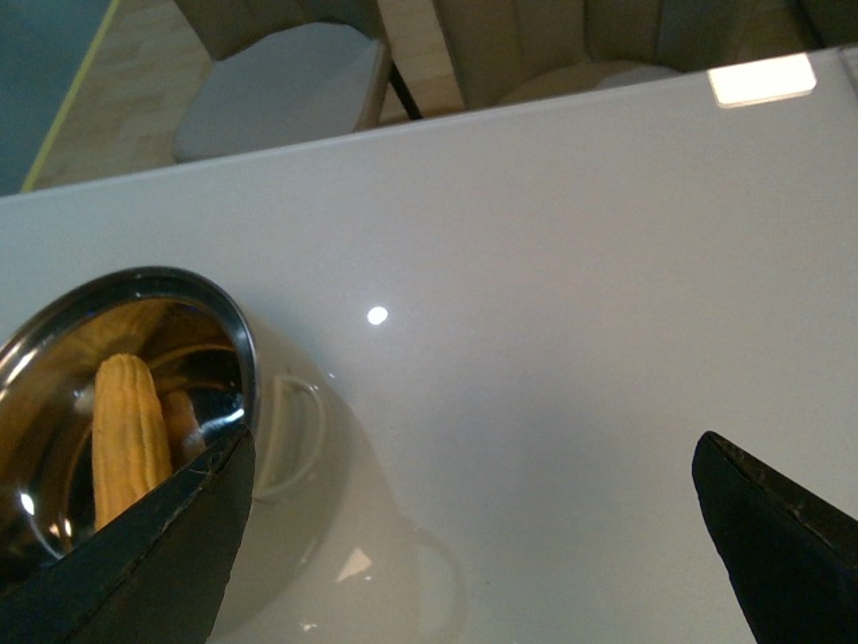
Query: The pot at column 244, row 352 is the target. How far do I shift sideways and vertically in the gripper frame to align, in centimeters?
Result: Left by 12.0 cm, down by 10.4 cm.
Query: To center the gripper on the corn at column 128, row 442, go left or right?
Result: Left.
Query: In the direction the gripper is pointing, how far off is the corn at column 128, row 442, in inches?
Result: 7.9 in.
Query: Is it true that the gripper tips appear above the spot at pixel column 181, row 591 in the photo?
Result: Yes.
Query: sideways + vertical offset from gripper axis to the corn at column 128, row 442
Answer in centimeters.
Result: Left by 21.6 cm, down by 18.1 cm.
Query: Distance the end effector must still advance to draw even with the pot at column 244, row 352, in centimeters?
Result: 19.5 cm.
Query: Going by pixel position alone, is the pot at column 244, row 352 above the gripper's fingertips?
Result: Yes.
